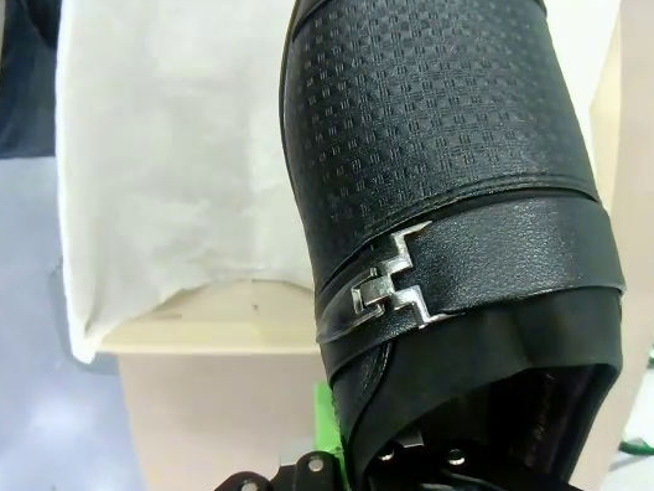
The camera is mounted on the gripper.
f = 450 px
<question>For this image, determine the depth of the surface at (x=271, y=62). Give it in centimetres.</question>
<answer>About 31.5 cm from the camera.</answer>
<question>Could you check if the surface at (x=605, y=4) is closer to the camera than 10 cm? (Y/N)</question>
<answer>N</answer>
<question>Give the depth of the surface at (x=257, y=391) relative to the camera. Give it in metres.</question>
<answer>0.382 m from the camera.</answer>
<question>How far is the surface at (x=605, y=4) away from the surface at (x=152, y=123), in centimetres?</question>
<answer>Roughly 40.3 cm in a straight line.</answer>
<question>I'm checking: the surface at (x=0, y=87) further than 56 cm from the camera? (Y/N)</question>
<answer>N</answer>
